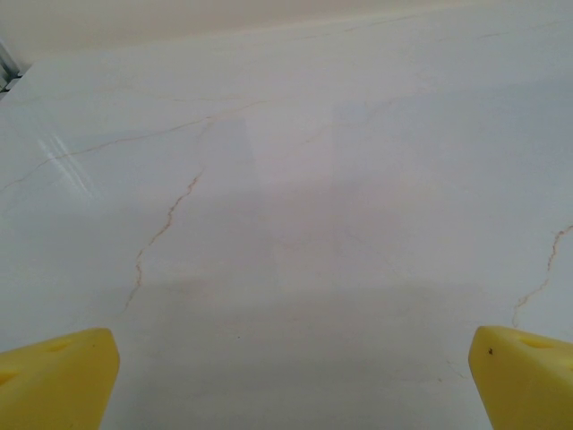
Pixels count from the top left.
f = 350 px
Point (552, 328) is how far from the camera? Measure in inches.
Roughly 5.9 in from the viewpoint.
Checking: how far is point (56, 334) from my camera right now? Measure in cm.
I'd estimate 17.0 cm.
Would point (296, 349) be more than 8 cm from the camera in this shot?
Yes
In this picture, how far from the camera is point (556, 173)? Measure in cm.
Close to 20.5 cm.
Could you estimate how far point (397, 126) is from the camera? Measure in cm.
The camera is 24.8 cm from point (397, 126).
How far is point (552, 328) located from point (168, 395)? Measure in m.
Approximately 0.166 m.
